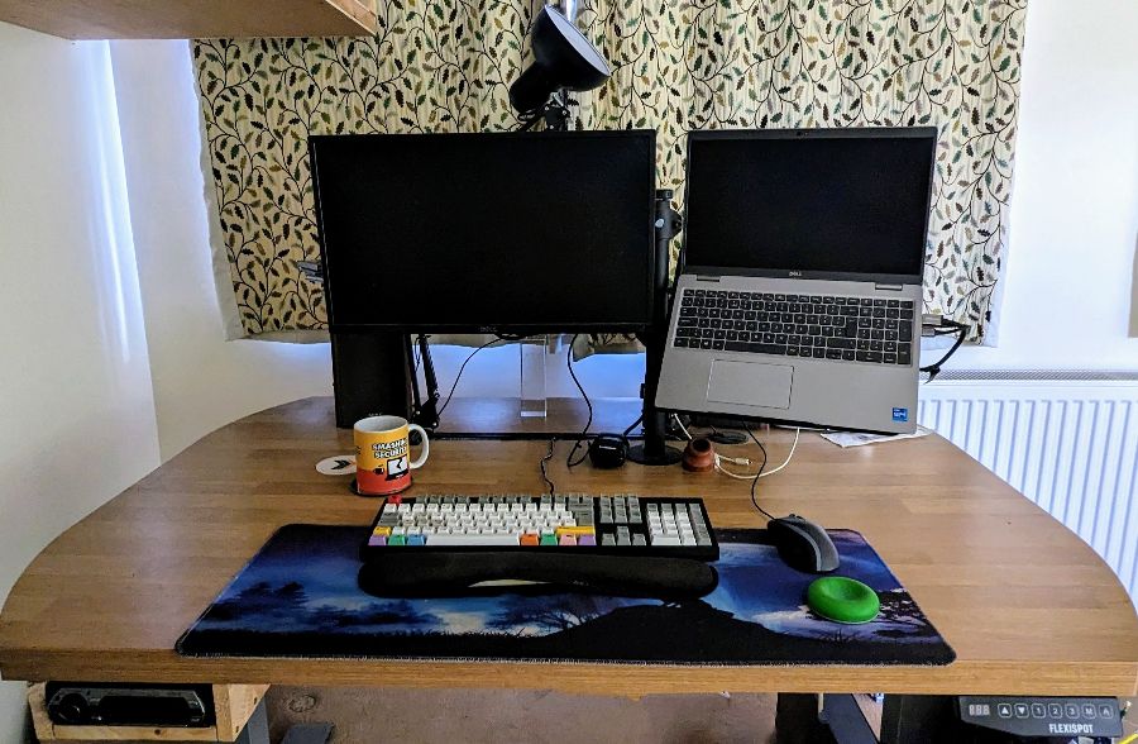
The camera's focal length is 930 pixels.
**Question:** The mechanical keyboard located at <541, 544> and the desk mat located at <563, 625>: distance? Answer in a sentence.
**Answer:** They're about 0.14 m apart.

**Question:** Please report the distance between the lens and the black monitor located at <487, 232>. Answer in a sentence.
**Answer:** The black monitor located at <487, 232> sits about 1.49 m away.

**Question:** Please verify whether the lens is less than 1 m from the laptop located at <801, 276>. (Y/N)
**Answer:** N

